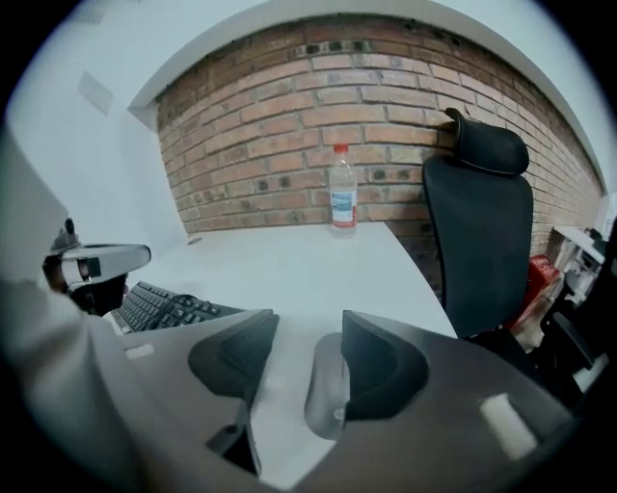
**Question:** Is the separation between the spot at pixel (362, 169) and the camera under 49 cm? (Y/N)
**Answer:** Y.

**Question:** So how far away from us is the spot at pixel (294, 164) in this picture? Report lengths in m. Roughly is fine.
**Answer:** 0.41 m.

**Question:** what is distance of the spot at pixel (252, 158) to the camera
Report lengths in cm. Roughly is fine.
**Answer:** 42 cm.

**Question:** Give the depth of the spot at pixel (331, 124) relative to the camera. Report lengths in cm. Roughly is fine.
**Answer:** 34 cm.

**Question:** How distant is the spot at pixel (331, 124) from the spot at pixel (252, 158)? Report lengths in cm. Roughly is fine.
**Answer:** 27 cm.

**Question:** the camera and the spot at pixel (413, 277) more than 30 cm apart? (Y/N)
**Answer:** N.

